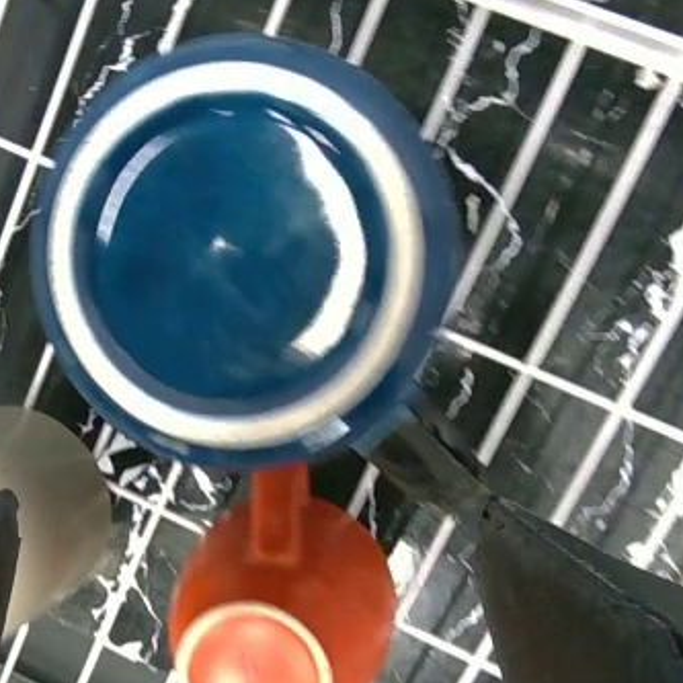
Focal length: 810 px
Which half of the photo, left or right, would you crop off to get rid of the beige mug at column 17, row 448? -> left
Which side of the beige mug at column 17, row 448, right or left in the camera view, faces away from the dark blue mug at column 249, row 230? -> left
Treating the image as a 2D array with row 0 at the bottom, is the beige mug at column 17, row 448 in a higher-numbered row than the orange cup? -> yes
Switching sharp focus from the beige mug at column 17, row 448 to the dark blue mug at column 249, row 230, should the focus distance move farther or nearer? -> nearer
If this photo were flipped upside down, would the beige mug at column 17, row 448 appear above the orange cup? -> no
